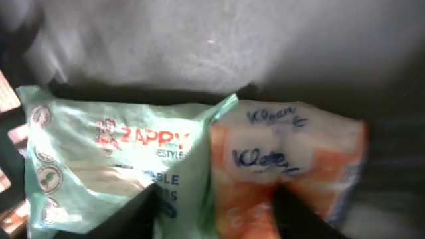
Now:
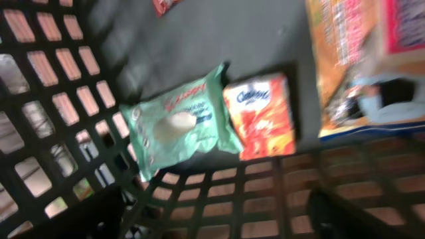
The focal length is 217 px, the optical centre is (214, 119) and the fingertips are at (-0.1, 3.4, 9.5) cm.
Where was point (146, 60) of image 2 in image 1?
[77, 22]
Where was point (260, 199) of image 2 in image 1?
out of view
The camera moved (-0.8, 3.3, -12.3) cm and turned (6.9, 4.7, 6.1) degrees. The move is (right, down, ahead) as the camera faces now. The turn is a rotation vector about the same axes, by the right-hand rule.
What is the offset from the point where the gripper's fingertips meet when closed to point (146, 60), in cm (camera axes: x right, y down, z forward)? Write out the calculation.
Same point in image 1: (77, 22)
Lens distortion: small
Corrected for the turn = (77, 22) rotated by (-6.9, -4.7, -6.1) degrees = (49, 63)
Parallax in x = 49 - 146 = -97 px
Pixels from centre = 49 - 214 = -165 px
Depth = (focal length × move right - pixels from centre × move ahead) / parallax = (217 × (-0.8) - (-165) × (-12.3)) / (-97) = (-173.6 - 2029.5) / (-97) = -2203.1 / (-97) = 22.7 cm
Right of the camera = (x - centre x) × depth / focal length = (146 - 214) × 22.7 / 217 = -7.1 cm
Down from the camera = (y - centre y) × depth / focal length = (60 - 119) × 22.7 / 217 = -6.2 cm
Offset = (right, down, depth) - fingertips = (-7.1, -6.2, 22.7) - (-0.1, 3.4, 9.5) = (-7.0, -9.6, 13.2) cm
Between the fingers? no
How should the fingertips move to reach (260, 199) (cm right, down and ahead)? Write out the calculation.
Same point in image 1: out of view, so can't triangulate
Depth ≈ 18.1 cm
Right of the camera = (x - centre x) × depth / focal length = (260 - 214) × 18.1 / 217 = 3.8 cm
Down from the camera = (y - centre y) × depth / focal length = (199 - 119) × 18.1 / 217 = 6.7 cm
Offset = (right, down, depth) - fingertips = (3.8, 6.7, 18.1) - (-0.1, 3.4, 9.5) = (3.9, 3.3, 8.6) cm
Between the fingers? no
